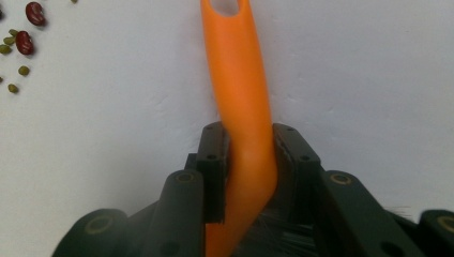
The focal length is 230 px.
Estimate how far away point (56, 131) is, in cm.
11.7
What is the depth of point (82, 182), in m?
0.110
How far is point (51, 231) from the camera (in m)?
0.106
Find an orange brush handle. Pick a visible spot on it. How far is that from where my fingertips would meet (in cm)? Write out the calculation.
Where the fingertips would meet: at (245, 141), depth: about 11.2 cm
Orange brush handle: at (236, 63), depth: about 8.7 cm
Forward = object depth - fingertip depth = 8.7 - 11.2 = -2.5 cm
Right of the fingertips: about -0.5 cm
Down from the fingertips: about -3.1 cm
Distance = sqrt(forward^2 + right^2 + down^2) = sqrt((-2.5)^2 + (-0.5)^2 + (-3.1)^2) = 4.0 cm
